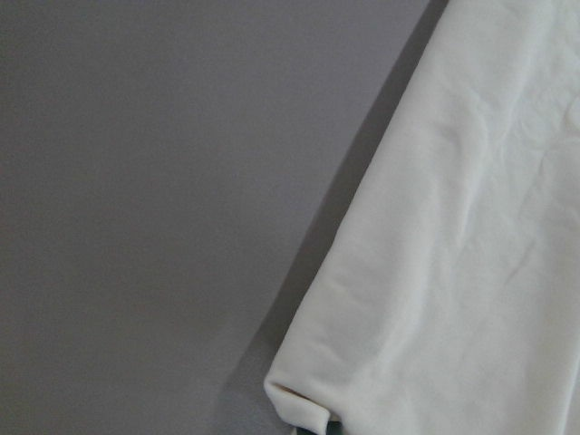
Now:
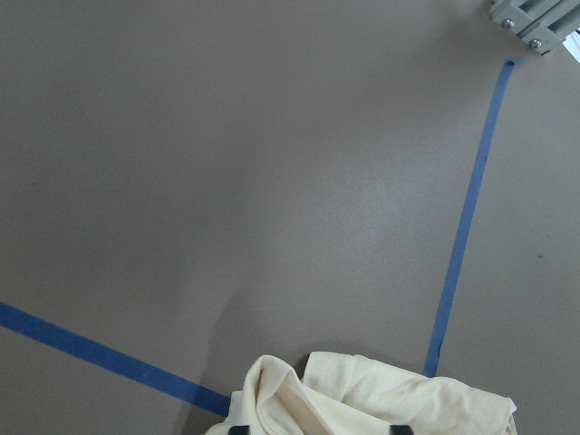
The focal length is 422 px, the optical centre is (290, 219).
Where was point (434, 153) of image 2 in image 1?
out of view
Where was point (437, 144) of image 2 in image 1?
out of view
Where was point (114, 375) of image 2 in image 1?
out of view
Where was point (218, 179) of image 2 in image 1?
out of view
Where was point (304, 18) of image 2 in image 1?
out of view
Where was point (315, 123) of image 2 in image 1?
out of view
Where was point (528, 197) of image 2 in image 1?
out of view
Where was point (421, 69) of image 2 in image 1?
out of view
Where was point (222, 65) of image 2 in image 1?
out of view
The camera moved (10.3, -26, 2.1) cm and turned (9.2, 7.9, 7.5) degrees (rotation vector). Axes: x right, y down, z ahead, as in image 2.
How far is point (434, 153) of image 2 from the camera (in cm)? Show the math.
Same point in image 1: out of view, so can't triangulate
Estimated depth ~ 32.2 cm
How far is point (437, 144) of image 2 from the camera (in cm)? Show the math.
Same point in image 1: out of view, so can't triangulate
Estimated depth ~ 32.5 cm
